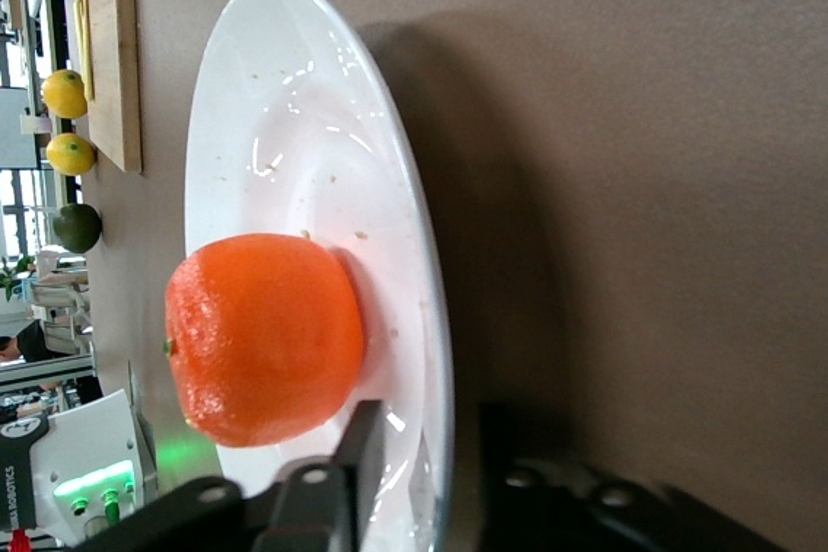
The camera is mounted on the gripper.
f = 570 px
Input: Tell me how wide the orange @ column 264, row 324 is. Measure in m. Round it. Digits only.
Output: 0.06
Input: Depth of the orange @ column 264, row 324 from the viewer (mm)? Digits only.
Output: 174
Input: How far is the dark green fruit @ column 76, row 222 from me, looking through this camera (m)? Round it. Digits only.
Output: 0.91
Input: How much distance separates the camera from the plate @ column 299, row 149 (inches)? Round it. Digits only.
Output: 9
